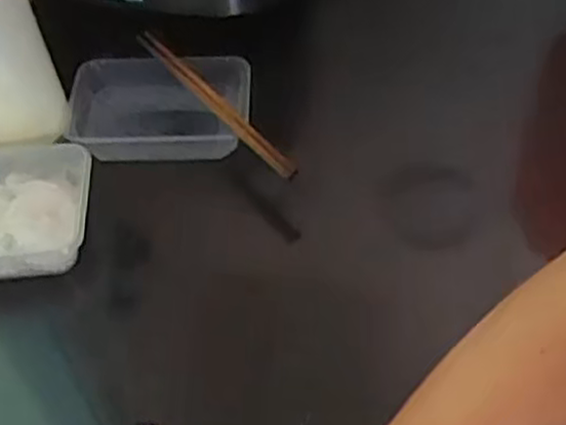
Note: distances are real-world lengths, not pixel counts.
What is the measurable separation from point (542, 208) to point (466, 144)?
0.19m

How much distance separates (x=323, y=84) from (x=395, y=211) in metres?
0.31

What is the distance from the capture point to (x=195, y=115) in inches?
28.68

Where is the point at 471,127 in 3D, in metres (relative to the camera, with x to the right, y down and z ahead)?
(0.351, -0.158, 1.460)

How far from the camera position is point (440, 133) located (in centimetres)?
150.9

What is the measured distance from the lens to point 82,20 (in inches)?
32.72

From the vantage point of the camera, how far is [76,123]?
769 millimetres

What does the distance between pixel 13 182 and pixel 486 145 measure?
1.04 metres

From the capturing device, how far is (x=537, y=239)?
1.54 metres

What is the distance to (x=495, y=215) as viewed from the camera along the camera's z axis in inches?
59.78

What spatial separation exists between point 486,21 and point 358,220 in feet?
1.53

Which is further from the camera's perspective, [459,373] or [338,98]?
[338,98]

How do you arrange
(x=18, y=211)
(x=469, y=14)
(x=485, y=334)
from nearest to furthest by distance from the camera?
(x=485, y=334) < (x=18, y=211) < (x=469, y=14)

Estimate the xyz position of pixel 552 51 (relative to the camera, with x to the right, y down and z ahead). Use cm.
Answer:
(43.4, -25.9, 126.5)

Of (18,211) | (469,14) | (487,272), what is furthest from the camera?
(487,272)

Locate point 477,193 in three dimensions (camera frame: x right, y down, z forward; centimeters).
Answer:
(37.6, -3.6, 150.9)

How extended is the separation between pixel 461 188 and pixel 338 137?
258 millimetres

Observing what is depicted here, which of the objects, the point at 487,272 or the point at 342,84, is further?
the point at 487,272

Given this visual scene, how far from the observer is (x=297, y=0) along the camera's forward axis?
3.745 ft

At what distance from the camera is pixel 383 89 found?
1.43 metres

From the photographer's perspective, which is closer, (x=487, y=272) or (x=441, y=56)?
(x=441, y=56)

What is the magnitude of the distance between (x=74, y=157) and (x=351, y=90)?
2.765 feet

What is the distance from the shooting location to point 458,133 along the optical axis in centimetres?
146.2
